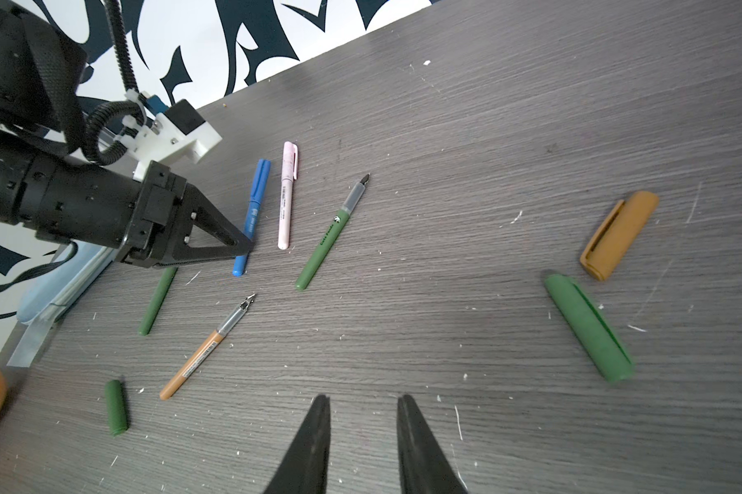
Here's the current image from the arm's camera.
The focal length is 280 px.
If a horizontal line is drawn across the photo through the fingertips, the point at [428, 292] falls above it.
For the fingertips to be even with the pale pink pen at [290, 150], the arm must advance 11.5 inches.
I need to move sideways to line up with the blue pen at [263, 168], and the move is 5.3 inches left.
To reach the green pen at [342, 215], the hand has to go left.
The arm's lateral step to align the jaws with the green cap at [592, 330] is 4.8 inches right.
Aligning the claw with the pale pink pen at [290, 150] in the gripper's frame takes 3.9 inches left and 1.5 inches up.
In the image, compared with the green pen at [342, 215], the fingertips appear lower.
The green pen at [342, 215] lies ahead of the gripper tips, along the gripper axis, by 7.3 inches.
